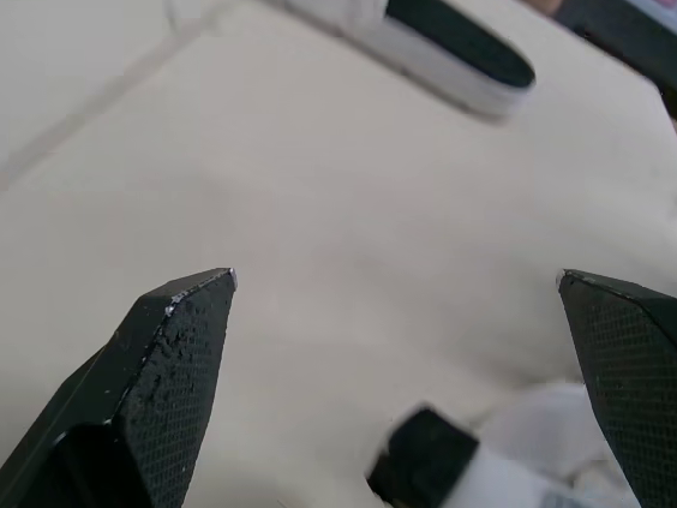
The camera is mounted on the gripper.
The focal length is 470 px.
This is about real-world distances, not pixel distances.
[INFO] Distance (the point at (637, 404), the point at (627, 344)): 1.0 centimeters
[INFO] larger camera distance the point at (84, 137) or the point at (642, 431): The point at (84, 137)
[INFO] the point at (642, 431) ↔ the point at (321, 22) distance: 26.0 centimeters
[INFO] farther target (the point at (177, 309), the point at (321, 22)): The point at (321, 22)
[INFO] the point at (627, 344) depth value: 7.6 centimeters
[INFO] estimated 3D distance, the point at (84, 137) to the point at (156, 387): 13.2 centimeters
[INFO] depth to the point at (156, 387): 6.6 centimeters
